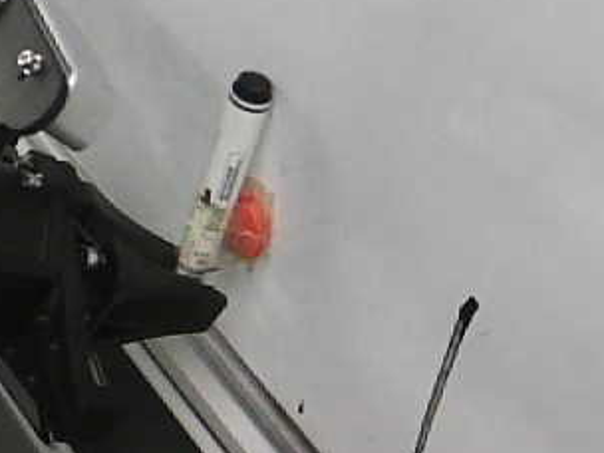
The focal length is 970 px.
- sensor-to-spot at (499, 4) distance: 25 cm.
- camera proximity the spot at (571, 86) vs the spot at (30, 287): The spot at (571, 86).
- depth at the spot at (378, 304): 35 cm.
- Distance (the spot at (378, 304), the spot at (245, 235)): 7 cm.
